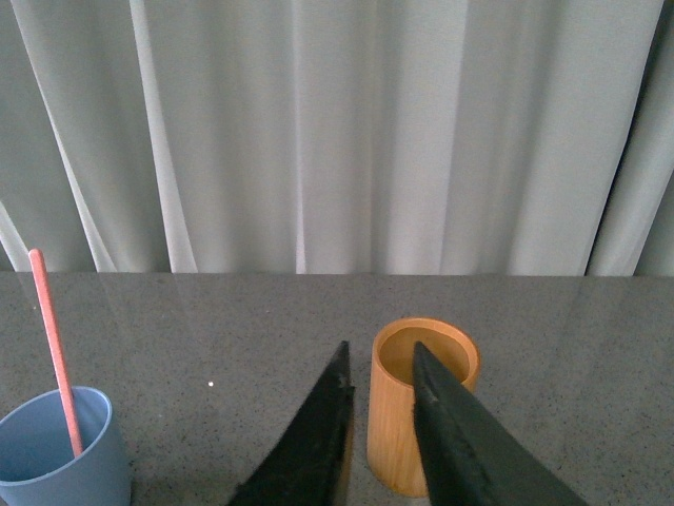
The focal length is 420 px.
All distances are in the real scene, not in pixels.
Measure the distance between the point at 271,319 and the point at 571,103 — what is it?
0.481 m

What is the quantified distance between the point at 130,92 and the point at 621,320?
72.9cm

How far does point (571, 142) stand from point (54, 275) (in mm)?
798

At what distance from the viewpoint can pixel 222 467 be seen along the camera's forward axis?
0.380 meters

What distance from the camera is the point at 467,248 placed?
645 mm

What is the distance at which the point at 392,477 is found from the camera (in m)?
0.341

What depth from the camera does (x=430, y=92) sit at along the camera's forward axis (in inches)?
20.36

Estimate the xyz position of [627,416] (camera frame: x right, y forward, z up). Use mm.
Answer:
(295, 423, -162)

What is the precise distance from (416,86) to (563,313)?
0.364 m

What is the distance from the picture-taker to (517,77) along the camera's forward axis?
1.742 feet

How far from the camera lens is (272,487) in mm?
58

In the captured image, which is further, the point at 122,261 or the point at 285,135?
the point at 122,261

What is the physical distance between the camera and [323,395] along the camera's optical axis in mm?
78

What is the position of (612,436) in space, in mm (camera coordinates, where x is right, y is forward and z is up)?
(267, 403, -173)

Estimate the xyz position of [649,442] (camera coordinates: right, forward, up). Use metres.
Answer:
(0.299, 0.398, -0.176)

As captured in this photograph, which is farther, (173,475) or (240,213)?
(240,213)

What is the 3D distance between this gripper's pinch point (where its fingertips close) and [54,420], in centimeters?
32.6

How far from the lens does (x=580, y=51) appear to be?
50.3 centimetres

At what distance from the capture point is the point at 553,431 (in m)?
0.410

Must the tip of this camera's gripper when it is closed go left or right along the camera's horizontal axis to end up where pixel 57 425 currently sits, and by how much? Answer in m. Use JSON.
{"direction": "left", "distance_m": 0.222}

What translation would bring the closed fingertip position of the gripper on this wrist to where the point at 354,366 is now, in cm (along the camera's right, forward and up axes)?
(1.2, 38.9, -10.3)

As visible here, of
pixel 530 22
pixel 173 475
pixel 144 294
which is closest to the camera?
pixel 173 475

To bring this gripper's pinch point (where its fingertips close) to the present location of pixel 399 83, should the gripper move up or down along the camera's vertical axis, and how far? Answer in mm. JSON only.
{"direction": "up", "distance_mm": 243}

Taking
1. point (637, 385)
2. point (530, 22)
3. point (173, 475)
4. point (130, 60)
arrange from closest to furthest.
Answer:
point (173, 475) → point (637, 385) → point (530, 22) → point (130, 60)

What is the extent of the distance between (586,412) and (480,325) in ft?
0.518

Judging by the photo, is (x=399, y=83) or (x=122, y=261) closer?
(x=399, y=83)
